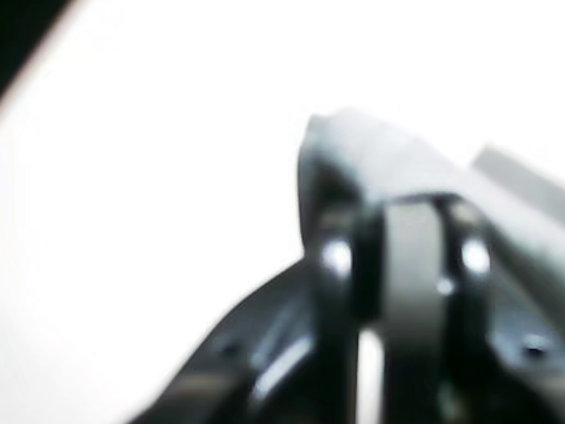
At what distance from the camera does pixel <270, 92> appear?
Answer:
about 19.3 in
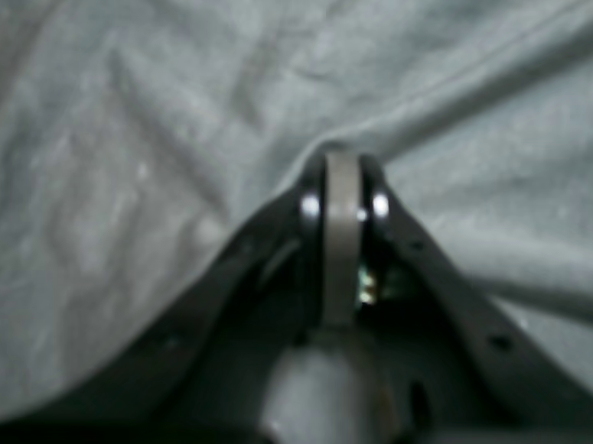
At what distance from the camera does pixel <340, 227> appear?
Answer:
about 3.8 in
